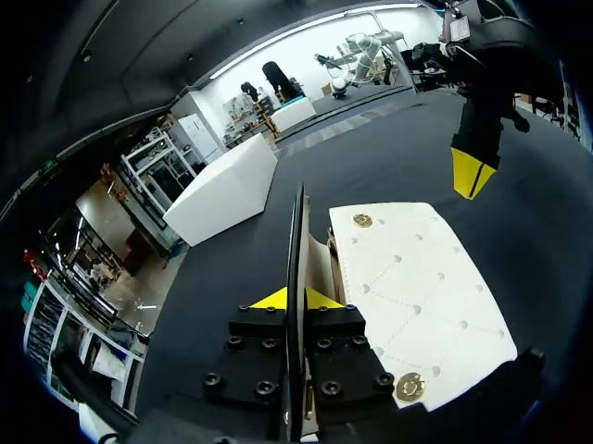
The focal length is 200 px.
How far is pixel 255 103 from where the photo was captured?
4.69 meters

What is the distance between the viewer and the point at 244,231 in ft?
1.60

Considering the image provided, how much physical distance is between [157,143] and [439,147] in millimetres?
4509

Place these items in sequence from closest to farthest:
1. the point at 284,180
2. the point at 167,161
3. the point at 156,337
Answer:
the point at 156,337, the point at 284,180, the point at 167,161

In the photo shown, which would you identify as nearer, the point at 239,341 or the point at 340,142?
the point at 239,341

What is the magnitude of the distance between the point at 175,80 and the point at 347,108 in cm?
514.5

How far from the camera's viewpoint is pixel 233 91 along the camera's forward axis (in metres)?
4.53

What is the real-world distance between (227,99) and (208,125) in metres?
0.96

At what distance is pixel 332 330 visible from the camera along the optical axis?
0.245 feet

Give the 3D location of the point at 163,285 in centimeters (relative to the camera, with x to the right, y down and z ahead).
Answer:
(-206.9, 101.3, 243.3)

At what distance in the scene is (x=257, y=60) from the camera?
3.93 meters

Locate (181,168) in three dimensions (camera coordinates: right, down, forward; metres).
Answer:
(-2.594, -1.171, 3.779)

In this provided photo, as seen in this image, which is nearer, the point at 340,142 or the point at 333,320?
the point at 333,320

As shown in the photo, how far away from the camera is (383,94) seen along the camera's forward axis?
102.2 cm

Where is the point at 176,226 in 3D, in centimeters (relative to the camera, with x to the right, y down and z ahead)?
(-38.2, 1.8, 54.4)

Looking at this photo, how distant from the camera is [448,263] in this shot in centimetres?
12.8

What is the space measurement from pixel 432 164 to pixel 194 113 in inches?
232.69

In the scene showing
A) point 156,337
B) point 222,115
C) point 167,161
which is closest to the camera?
point 156,337

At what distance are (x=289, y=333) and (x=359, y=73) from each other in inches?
68.52

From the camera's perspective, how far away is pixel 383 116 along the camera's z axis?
66.2 centimetres

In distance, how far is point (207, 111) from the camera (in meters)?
4.63

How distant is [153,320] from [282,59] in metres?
6.18
